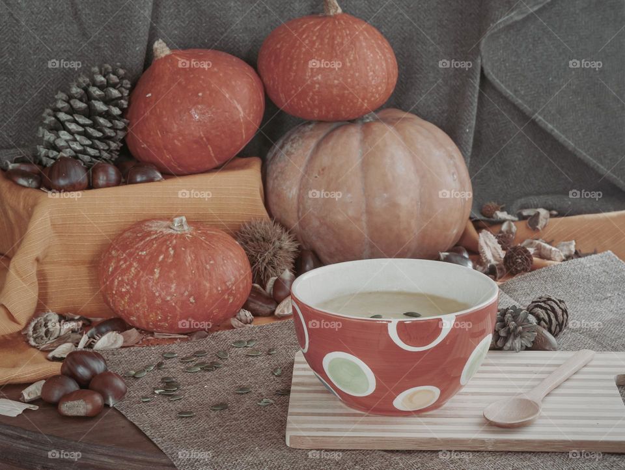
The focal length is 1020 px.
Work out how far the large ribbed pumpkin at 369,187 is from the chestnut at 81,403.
Approximately 0.422 m.
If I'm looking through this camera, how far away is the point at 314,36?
Approximately 1.023 m.
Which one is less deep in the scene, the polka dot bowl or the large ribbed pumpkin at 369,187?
The polka dot bowl.
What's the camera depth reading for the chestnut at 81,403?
Approximately 0.704 m.
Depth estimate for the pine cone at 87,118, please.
Approximately 0.988 m.
